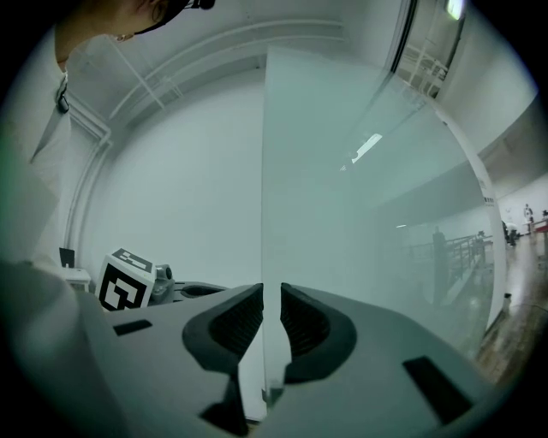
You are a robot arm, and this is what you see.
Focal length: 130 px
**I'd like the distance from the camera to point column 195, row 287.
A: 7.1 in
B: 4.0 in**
A

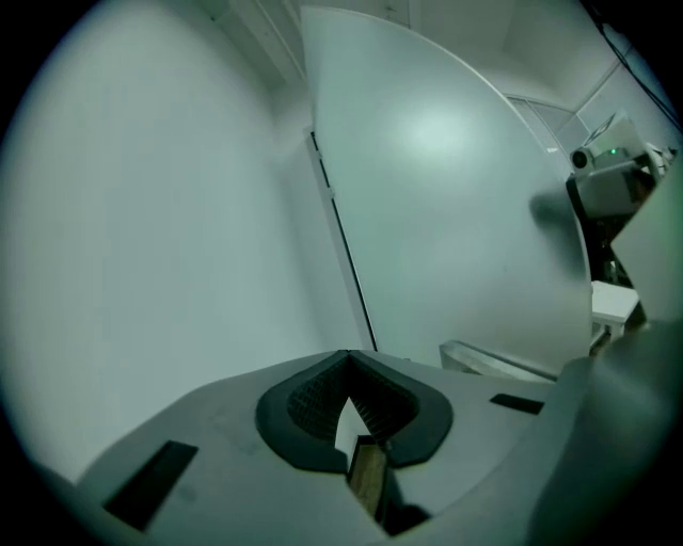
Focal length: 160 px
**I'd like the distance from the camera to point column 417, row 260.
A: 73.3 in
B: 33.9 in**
B

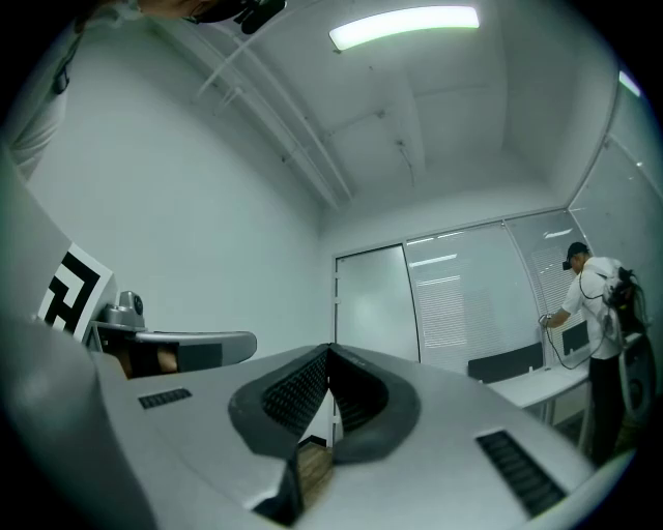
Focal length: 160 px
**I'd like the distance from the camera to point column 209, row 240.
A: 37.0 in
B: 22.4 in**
A

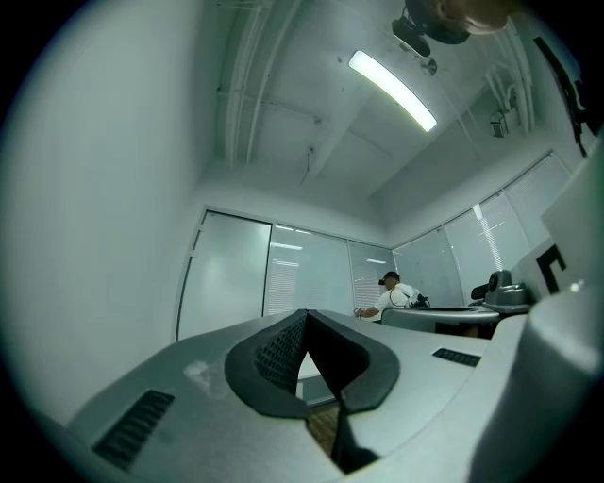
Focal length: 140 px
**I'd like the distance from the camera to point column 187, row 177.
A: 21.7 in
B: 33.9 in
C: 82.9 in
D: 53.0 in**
D

